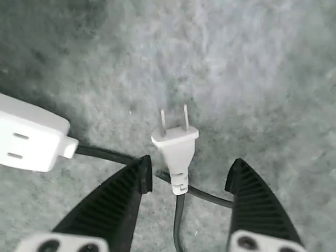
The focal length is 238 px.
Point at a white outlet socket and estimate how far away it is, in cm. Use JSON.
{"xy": [29, 140], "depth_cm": 12.1}
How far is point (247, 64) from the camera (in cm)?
12.7
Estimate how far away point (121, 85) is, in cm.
13.3
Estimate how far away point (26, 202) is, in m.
0.165
